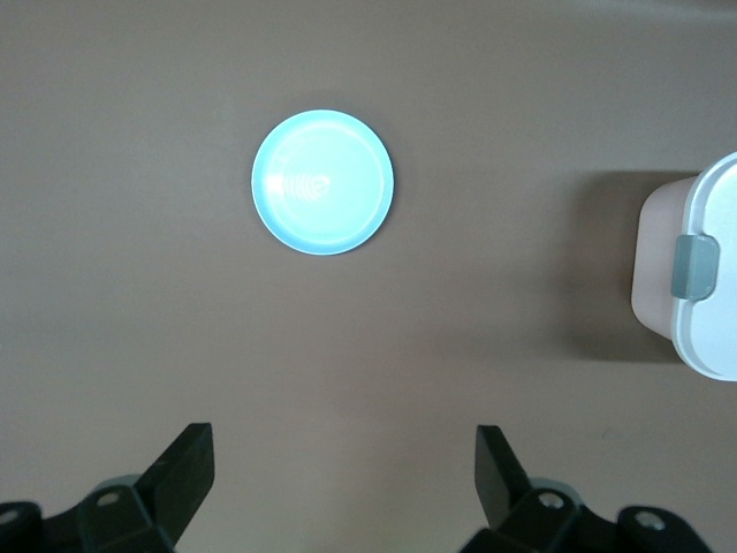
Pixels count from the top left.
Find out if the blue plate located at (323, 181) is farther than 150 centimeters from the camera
no
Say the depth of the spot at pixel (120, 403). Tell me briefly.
It's about 65 centimeters away.
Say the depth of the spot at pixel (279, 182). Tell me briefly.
59 centimeters, roughly.
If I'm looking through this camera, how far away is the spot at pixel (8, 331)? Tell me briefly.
Approximately 64 centimeters.
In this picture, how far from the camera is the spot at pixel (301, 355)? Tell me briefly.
About 63 centimeters from the camera.
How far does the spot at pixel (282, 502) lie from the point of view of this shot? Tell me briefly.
It's 66 centimeters away.
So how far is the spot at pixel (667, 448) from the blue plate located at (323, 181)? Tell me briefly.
My estimate is 62 centimeters.
